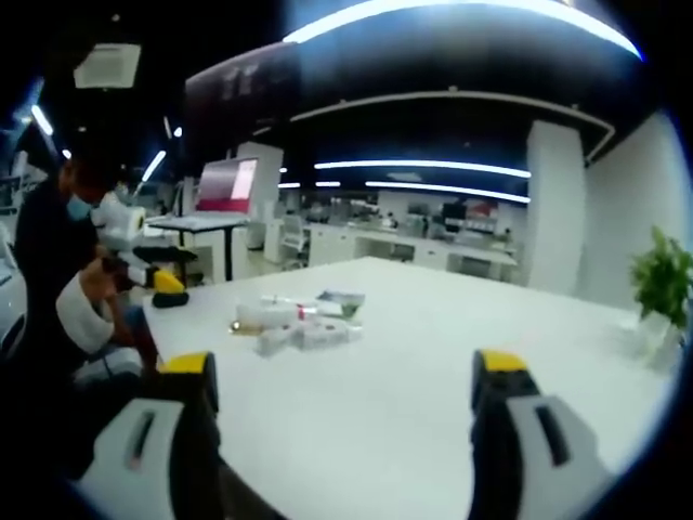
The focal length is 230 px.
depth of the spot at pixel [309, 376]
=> 0.29 m.
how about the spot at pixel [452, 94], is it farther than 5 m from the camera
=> No.
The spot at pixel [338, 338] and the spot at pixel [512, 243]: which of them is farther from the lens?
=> The spot at pixel [512, 243].
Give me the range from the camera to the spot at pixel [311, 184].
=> 4.93 m.
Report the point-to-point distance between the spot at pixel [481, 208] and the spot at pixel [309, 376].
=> 5.42 m.
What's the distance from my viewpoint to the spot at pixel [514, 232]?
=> 4.15 m.
